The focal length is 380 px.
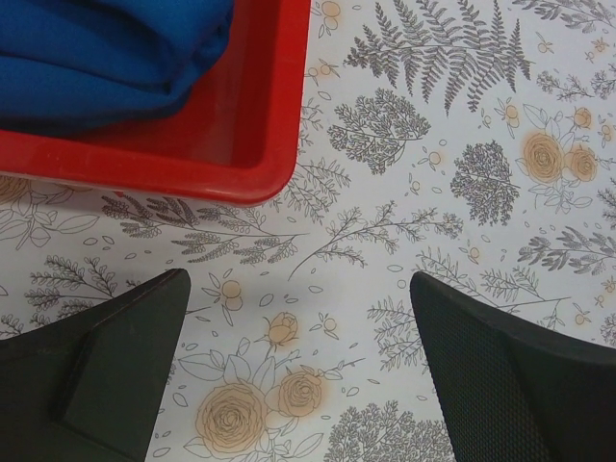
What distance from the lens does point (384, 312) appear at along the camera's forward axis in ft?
0.790

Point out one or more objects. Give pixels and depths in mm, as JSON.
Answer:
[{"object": "floral-printed tablecloth", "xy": [462, 115], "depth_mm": 271}, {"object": "bundled blue t-shirt", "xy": [107, 49], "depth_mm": 148}, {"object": "red rectangular plastic tray", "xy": [261, 126], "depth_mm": 155}]

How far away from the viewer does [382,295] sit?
24.1 centimetres

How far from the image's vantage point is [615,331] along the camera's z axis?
0.294 m

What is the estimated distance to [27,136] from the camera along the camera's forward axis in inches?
4.89

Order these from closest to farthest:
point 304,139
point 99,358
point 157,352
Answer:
point 99,358 < point 157,352 < point 304,139

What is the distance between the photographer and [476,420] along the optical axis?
0.307 feet

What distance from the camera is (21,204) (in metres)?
0.190

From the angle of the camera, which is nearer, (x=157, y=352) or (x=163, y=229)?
(x=157, y=352)

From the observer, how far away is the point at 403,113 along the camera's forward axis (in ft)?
0.843

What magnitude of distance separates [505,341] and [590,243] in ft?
0.926

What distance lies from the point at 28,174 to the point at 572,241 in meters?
0.345

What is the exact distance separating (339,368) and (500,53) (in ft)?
0.857

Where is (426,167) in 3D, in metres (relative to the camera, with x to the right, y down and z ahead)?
(0.087, -0.046, 0.259)

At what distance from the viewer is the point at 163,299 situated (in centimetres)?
12.5

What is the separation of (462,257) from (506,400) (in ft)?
0.636

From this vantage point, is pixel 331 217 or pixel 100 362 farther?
pixel 331 217

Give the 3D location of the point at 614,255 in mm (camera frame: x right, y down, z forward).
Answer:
(253, 17, 301)
